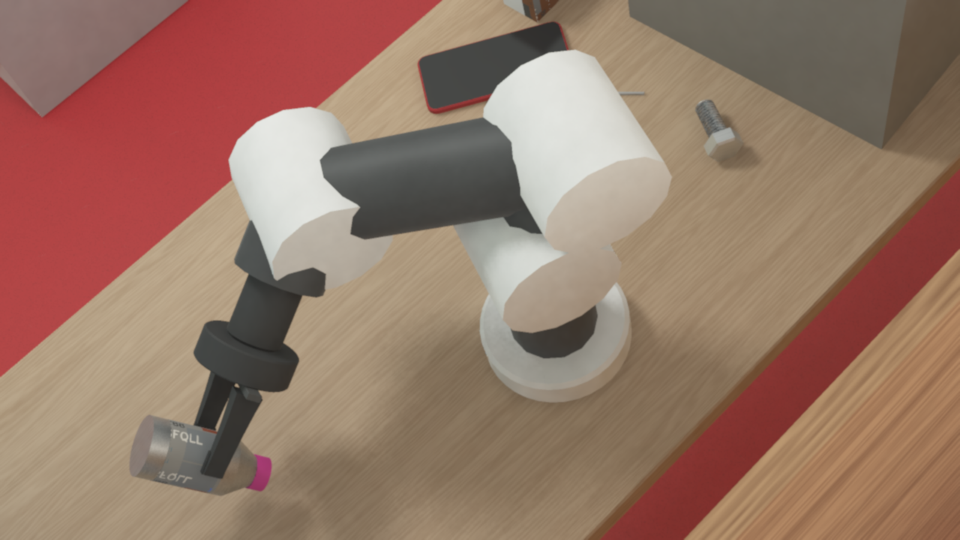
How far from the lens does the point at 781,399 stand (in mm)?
1869

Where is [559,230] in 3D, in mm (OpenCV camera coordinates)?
(58, -29, 951)

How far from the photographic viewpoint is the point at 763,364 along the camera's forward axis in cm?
117.0

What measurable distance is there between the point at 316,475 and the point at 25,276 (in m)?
1.211

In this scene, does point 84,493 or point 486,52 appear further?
point 486,52

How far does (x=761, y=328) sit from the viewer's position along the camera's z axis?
1173 mm

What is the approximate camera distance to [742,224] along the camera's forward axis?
1228 mm

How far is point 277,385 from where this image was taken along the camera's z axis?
1076mm

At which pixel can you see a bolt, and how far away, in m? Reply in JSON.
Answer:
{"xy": [717, 133], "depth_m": 1.245}

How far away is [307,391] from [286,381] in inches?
5.26

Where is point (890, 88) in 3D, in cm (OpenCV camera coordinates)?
(36.4, -16.1, 116.1)

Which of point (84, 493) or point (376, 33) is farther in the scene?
point (376, 33)

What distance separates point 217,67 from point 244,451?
137.9 cm

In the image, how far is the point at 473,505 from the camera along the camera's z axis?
1.136 meters

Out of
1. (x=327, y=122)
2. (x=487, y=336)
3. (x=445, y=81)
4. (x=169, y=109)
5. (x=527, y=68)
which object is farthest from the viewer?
(x=169, y=109)

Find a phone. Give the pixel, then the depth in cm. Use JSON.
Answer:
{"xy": [483, 65], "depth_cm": 136.3}

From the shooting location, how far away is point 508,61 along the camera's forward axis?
4.460ft

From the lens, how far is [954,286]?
0.755 meters

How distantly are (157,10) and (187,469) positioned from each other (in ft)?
4.984
